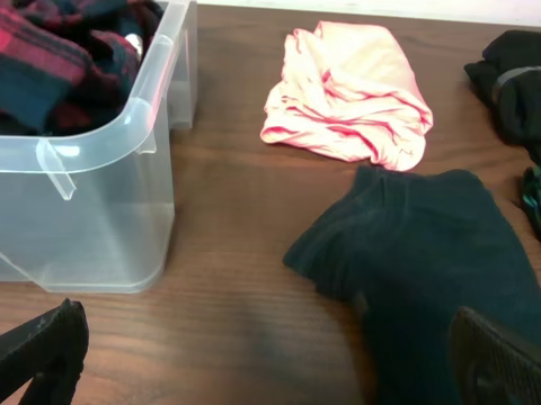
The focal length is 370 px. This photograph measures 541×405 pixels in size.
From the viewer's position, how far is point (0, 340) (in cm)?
7.0

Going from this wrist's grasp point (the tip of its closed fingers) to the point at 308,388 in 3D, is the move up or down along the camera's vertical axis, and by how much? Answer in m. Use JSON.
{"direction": "down", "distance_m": 0.069}

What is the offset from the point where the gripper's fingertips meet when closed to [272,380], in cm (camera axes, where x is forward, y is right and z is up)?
(10.9, 0.2, -6.5)

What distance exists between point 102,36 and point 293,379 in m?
0.252

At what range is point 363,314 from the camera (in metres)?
0.207

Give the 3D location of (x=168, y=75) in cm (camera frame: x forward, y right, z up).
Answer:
(17.6, -4.9, 6.2)

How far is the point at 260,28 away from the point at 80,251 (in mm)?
414

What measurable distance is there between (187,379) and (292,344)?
63mm

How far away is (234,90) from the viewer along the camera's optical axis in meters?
0.393

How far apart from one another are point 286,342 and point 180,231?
11.0cm

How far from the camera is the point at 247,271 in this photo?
248mm

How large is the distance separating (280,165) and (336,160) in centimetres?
5.1

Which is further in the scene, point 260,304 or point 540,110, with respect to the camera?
point 540,110

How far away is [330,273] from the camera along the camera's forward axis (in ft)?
0.769

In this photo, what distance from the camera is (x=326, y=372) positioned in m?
0.208

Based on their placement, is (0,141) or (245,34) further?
(245,34)

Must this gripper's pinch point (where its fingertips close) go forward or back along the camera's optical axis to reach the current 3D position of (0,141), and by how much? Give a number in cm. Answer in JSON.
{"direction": "forward", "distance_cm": 3.0}

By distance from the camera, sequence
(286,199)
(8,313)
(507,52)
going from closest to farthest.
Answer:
(8,313)
(286,199)
(507,52)

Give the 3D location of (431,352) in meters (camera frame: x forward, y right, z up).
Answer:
(0.186, 0.082, -0.077)

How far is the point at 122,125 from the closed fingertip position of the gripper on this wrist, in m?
0.091

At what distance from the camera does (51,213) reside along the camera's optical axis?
15.8cm

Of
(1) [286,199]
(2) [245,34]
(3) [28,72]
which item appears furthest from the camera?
(2) [245,34]

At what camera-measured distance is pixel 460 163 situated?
32.9 centimetres

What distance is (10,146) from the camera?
0.125 meters

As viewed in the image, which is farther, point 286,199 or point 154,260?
point 286,199

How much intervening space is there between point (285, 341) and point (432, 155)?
0.220m

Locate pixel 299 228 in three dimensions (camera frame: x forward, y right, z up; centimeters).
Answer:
(27.4, 2.1, -2.0)
